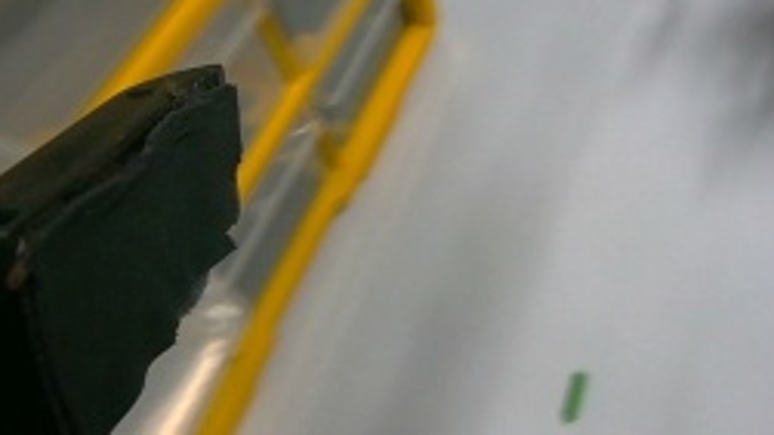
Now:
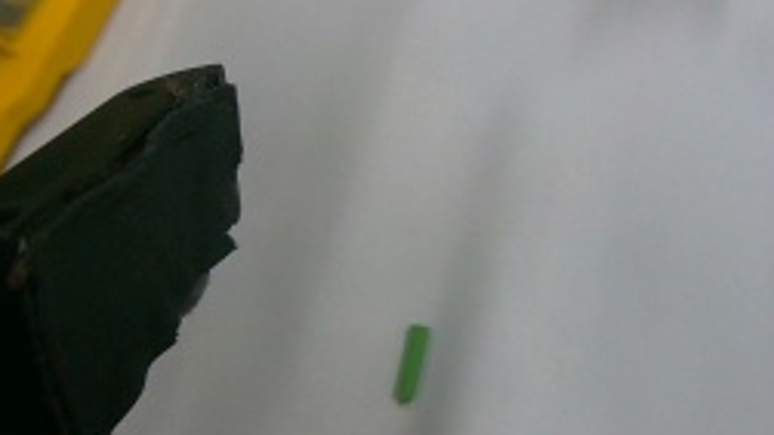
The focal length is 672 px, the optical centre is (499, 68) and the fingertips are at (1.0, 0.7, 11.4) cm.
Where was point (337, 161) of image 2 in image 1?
[528, 257]
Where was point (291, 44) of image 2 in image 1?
[499, 174]
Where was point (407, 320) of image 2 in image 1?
[574, 367]
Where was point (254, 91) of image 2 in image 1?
[474, 204]
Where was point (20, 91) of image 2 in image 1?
[341, 191]
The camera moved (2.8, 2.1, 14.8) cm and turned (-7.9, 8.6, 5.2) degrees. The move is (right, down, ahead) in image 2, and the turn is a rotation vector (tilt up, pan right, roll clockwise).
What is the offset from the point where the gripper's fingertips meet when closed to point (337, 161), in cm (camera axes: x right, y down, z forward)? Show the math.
Match in image 1: (528, 257)
Lens distortion: small
Without the rotation = (528, 257) rotated by (7.9, -8.6, -5.2) degrees = (440, 162)
Shift in x = 440 - 337 = 103 px
Pixels from centre = 440 - 499 = -59 px
Depth = (focal length · move right - pixels from centre · move ahead) / shift = (672 · 2.8 - (-59) · 14.8) / 103 = (1881.6 - (-873.2)) / 103 = 2754.8 / 103 = 26.7 cm
Right of the camera = (x - centre x) · depth / focal length = (337 - 499) · 26.7 / 672 = -6.4 cm
Down from the camera = (y - centre y) · depth / focal length = (161 - 68) · 26.7 / 672 = 3.7 cm
From the fingertips = (right, down, depth) - fingertips = (-6.4, 3.7, 26.7) - (1.0, 0.7, 11.4) = (-7.4, 3.0, 15.3) cm
Would closing now pinch that exact spot? no
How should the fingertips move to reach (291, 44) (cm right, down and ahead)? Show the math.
Match in image 1: (499, 174)
Lens distortion: small
Without the rotation = (499, 174) rotated by (7.9, -8.6, -5.2) degrees = (403, 85)
Shift in x = 403 - 291 = 112 px
Pixels from centre = 403 - 499 = -96 px
Depth = (focal length · move right - pixels from centre · move ahead) / shift = (672 · 2.8 - (-96) · 14.8) / 112 = (1881.6 - (-1420.8)) / 112 = 3302.4 / 112 = 29.5 cm
Right of the camera = (x - centre x) · depth / focal length = (291 - 499) · 29.5 / 672 = -9.1 cm
Down from the camera = (y - centre y) · depth / focal length = (44 - 68) · 29.5 / 672 = -1.1 cm
From the fingertips = (right, down, depth) - fingertips = (-9.1, -1.1, 29.5) - (1.0, 0.7, 11.4) = (-10.1, -1.8, 18.1) cm
Would closing now pinch that exact spot? no
